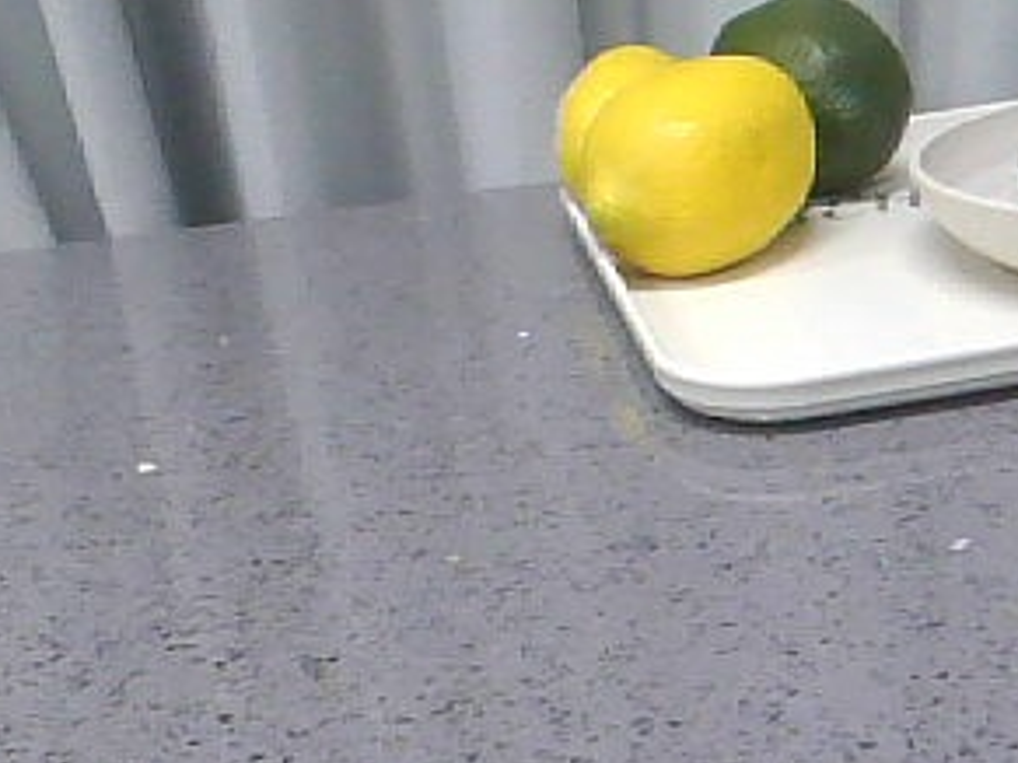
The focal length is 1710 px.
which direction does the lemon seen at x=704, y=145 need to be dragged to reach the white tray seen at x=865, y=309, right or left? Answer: right
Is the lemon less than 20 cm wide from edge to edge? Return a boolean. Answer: True
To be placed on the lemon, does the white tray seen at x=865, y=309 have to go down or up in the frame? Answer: up
